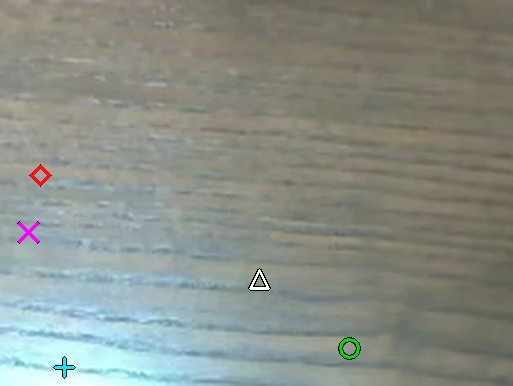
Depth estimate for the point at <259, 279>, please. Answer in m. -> 0.27 m, roughly.
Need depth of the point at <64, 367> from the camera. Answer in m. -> Roughly 0.27 m.
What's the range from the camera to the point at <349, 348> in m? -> 0.27 m.
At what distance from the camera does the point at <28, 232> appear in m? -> Roughly 0.26 m.
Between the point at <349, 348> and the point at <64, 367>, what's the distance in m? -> Somewhere around 0.09 m.
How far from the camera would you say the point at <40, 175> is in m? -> It's about 0.26 m away.
